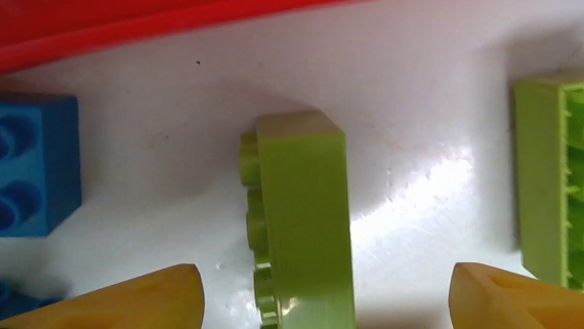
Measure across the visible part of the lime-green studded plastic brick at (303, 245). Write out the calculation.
Real size ~ 2.4 cm
Opposite edges: (251, 249), (351, 243)
Apparent size = sqrt((351 - 251)**2 + (249 - 243)**2) = 100 px
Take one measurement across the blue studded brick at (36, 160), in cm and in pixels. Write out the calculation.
Real size ~ 3.3 cm
Opposite edges: (36, 95), (36, 237)
Apparent size = 237 - 95 = 142 px
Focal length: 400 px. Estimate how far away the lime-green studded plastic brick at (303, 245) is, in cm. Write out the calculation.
Distance = focal length * real size / apparent size = 400 * 2.4 / 100 = 9.6 cm
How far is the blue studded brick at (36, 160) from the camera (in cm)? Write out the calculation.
Distance = focal length * real size / apparent size = 400 * 3.3 / 142 = 9.3 cm
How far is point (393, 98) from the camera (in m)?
0.120
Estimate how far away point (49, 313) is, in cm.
6.9
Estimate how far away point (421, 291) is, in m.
0.136
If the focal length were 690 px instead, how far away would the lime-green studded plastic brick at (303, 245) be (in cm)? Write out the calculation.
Distance = focal length * real size / apparent size = 690 * 2.4 / 100 = 16.6 cm
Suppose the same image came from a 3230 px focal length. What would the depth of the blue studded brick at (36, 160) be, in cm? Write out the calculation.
Distance = focal length * real size / apparent size = 3230 * 3.3 / 142 = 75.1 cm
